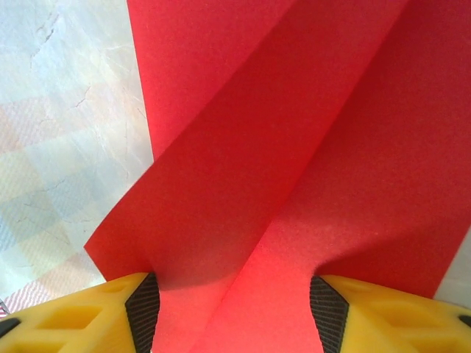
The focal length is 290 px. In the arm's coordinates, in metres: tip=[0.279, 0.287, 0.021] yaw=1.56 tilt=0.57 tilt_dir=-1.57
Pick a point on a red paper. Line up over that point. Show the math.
Red paper: pixel (377, 211)
Spot straight below the gripper: (253, 266)
Error right in the image ≈ 0.034 m
Error up in the image ≈ 0.033 m
Image right, in the arm's axes = (cos(yaw), sin(yaw)) = (cos(1.56), sin(1.56)) = (0.011, 1.000)
Image up, in the arm's axes = (-sin(yaw), cos(yaw)) = (-1.000, 0.011)
Move = error right × image right + error up × image up = 0.034 × (0.011, 1.000) + 0.033 × (-1.000, 0.011) = (-0.033, 0.034) m
Goal = tip + move = (0.279, 0.287) + (-0.033, 0.034) = (0.246, 0.321) m
Length of the move = √((-0.033)² + 0.034²) = 0.047 m
Lined up before moving (within 0.02 m)? 0.047 ≥ 0.02, so no
